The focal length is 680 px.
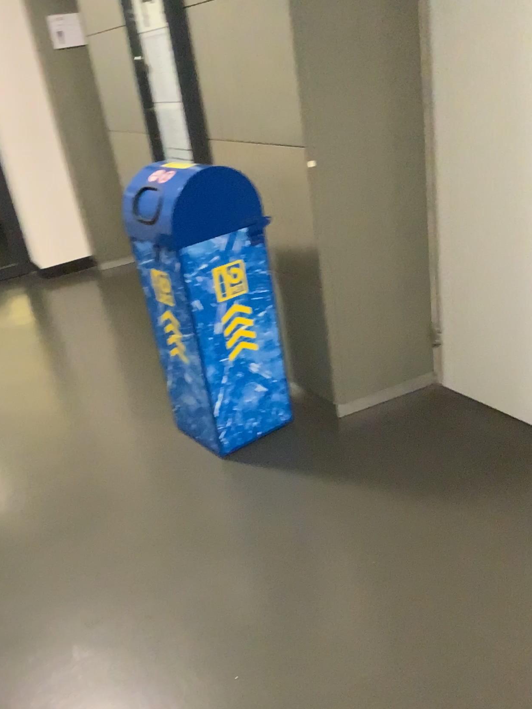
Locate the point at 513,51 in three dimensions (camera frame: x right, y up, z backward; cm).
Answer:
(76, 93, -210)

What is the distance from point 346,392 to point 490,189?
3.13ft

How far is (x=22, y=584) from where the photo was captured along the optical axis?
2.16m

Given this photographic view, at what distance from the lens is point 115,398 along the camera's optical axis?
332 cm

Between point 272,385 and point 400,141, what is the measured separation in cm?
104

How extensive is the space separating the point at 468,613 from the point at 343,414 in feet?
3.71

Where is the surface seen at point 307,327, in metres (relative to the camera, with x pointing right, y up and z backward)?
(0.17, 0.11, -2.74)

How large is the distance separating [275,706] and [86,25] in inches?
141

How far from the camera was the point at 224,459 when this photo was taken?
2662 mm

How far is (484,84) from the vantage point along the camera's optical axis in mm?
2243

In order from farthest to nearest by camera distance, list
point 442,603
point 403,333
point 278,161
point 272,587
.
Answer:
point 403,333, point 278,161, point 272,587, point 442,603

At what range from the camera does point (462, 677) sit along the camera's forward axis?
1.61 meters

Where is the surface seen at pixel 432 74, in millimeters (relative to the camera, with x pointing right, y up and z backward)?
(593, 995, -2429)

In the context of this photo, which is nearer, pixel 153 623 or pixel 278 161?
pixel 153 623

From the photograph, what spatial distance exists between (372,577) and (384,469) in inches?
22.3

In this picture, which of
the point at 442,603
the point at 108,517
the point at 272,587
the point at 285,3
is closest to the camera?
the point at 442,603

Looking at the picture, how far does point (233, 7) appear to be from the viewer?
8.32 ft

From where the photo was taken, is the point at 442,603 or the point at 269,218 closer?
the point at 442,603

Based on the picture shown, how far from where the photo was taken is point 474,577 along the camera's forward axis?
6.23 ft

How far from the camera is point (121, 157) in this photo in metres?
4.17

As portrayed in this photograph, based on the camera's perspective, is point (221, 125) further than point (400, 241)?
Yes

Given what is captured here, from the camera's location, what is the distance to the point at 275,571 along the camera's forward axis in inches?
80.7

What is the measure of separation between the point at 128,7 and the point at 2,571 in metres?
2.82
